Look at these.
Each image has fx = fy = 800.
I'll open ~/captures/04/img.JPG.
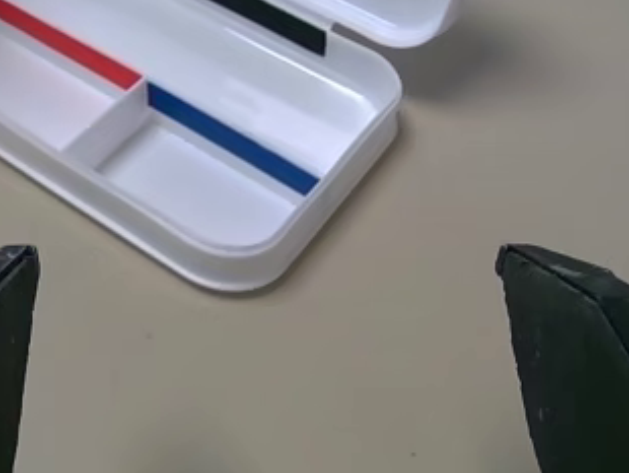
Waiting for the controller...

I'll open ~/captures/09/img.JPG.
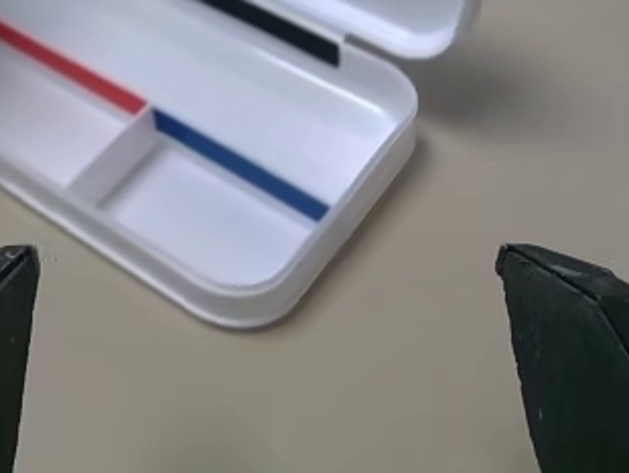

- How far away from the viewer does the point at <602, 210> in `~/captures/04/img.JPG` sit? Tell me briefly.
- 22.3 cm.
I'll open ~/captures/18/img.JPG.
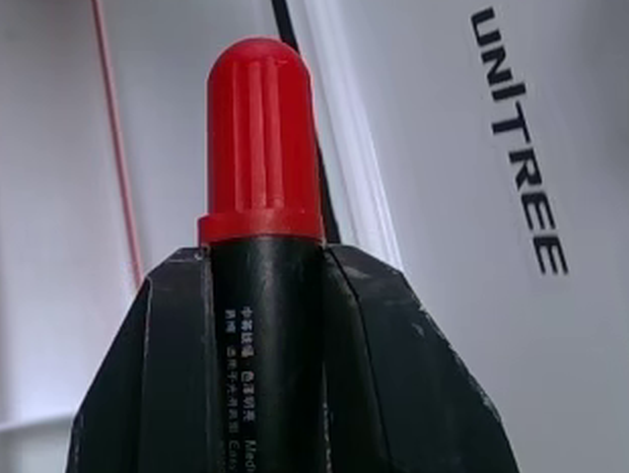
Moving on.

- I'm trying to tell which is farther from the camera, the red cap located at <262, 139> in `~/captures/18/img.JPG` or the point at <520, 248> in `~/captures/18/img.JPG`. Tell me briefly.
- The point at <520, 248> in `~/captures/18/img.JPG` is the farther one.
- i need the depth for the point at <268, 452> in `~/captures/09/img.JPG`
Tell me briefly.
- Around 17.0 cm.
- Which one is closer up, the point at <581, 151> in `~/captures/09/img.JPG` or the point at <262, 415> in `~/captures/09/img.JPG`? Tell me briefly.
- The point at <262, 415> in `~/captures/09/img.JPG` is closer.
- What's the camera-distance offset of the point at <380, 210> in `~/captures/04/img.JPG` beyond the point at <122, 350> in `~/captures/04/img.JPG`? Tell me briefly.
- The gap is 3.3 cm.
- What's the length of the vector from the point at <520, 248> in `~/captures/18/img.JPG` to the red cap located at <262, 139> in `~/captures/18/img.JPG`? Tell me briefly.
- ~5.9 cm
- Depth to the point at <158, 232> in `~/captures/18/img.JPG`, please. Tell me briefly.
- It's 18.2 cm away.
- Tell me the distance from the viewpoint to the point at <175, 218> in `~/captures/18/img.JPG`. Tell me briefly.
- Its depth is about 18.4 cm.
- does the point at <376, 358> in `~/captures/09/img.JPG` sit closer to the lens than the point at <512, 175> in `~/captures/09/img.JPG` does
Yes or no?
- Yes
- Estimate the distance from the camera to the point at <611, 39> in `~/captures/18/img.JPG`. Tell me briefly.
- That's 13.5 cm.
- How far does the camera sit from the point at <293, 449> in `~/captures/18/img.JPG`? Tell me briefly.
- Roughly 10.9 cm from the viewpoint.
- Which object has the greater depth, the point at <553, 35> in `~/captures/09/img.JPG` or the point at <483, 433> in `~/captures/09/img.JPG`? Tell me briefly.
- I'd go with the point at <553, 35> in `~/captures/09/img.JPG`.
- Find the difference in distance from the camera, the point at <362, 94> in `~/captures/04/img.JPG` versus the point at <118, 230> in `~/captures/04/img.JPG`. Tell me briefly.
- Close to 3.7 cm.
